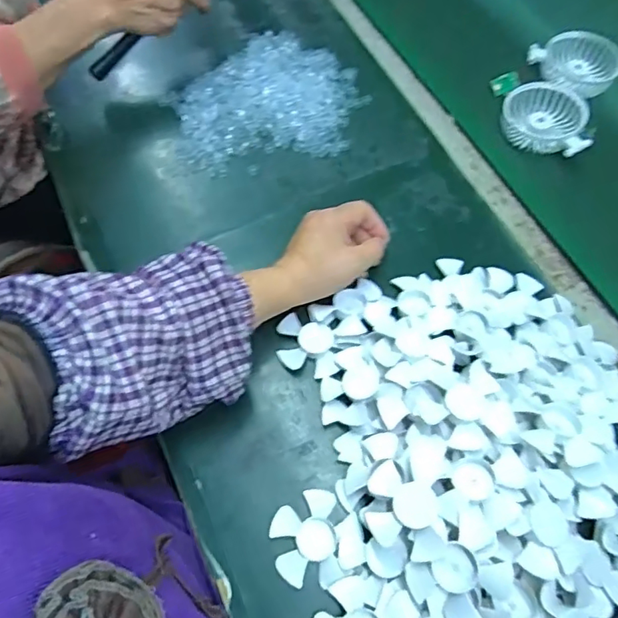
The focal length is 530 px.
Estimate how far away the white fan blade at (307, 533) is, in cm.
41.0
